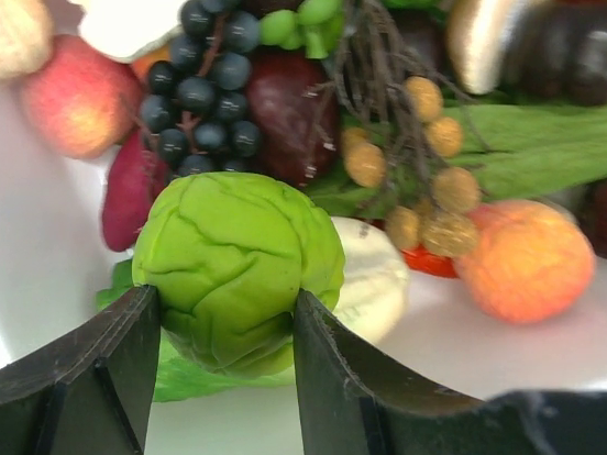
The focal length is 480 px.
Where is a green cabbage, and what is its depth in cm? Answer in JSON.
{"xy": [235, 256], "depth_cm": 12.8}
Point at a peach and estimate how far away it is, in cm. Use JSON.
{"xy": [523, 259], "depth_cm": 22.9}
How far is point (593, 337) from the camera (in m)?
0.218
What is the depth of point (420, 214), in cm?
25.1
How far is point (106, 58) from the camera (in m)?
0.270
